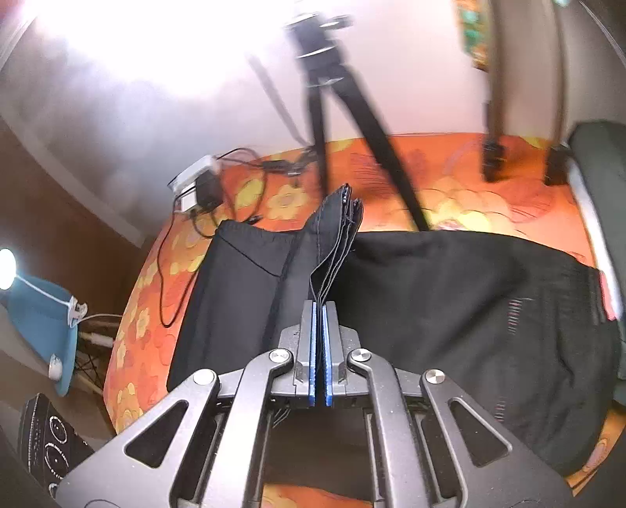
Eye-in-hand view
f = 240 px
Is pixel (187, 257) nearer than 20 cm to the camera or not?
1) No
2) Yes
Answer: 1
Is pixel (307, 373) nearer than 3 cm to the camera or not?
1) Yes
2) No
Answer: 2
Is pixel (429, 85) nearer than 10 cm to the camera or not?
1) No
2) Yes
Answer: 1
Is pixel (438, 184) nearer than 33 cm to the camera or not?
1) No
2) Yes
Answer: 2
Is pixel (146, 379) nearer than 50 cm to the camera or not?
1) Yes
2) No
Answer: 1
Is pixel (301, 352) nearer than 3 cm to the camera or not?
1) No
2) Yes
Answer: 1
